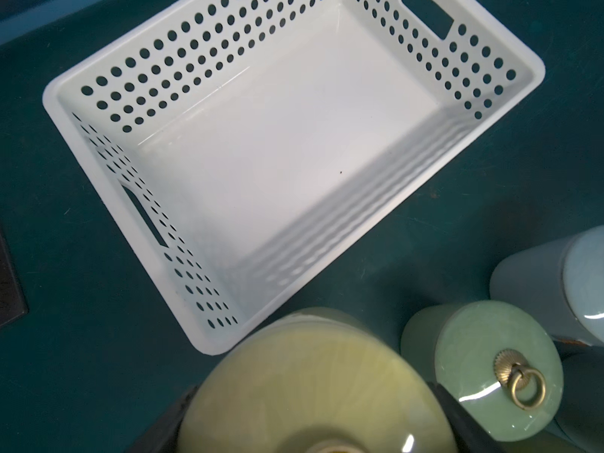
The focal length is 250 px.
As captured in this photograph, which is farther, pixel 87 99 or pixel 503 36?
pixel 87 99

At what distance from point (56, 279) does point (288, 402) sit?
0.323 m

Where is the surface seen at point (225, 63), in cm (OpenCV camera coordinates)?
(-8.4, -16.7, 30.1)

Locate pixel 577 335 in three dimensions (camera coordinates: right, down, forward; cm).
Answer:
(19.1, 7.0, 15.7)

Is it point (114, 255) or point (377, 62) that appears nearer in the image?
point (114, 255)

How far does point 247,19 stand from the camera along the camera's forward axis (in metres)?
0.282

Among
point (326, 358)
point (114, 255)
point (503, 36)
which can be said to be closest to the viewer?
point (326, 358)

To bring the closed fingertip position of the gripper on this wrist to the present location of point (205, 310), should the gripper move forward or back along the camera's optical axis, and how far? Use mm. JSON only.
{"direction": "forward", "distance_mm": 97}

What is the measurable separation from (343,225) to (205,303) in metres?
0.144

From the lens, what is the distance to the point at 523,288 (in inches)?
7.48

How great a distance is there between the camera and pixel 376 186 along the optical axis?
0.886 ft

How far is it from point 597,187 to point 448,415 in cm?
34.5

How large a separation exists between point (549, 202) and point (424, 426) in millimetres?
310

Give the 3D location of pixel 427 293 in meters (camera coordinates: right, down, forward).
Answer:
(0.124, 0.063, 0.239)

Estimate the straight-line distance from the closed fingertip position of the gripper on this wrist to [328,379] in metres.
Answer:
0.035

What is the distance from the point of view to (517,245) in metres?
0.243

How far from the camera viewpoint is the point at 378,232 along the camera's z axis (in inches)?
10.16

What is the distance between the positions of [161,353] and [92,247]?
0.424ft

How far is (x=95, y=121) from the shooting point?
257 millimetres

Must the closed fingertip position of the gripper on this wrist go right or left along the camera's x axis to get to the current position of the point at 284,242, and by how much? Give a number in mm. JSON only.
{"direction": "left", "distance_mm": 25}

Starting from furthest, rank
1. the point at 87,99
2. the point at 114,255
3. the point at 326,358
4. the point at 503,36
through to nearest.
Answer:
the point at 114,255
the point at 87,99
the point at 503,36
the point at 326,358

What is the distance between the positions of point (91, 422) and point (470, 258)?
0.388m

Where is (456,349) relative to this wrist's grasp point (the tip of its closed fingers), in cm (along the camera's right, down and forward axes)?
(9.0, 1.6, 5.7)

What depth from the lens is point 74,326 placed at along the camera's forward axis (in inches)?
10.17

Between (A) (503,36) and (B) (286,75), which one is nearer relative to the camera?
(A) (503,36)

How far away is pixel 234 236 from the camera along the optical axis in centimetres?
26.7

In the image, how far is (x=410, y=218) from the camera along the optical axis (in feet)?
0.851
